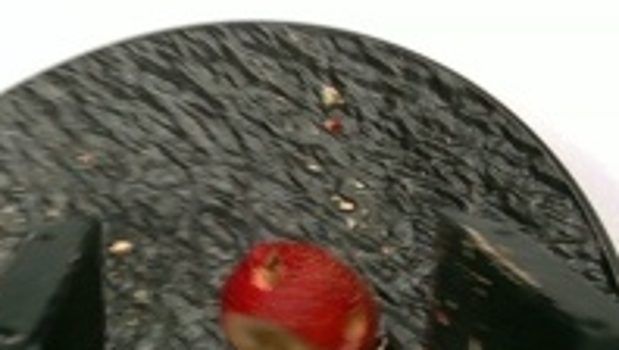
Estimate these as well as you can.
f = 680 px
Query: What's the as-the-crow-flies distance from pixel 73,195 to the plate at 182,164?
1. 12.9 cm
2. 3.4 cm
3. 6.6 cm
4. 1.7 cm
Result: 2
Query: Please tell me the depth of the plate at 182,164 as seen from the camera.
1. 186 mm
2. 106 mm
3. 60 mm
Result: 1
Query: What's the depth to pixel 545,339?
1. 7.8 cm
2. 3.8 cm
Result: 1
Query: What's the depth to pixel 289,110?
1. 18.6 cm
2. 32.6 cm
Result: 1
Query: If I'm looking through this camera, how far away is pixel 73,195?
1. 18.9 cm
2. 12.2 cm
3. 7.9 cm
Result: 1
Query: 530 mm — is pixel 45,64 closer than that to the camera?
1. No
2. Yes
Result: 2
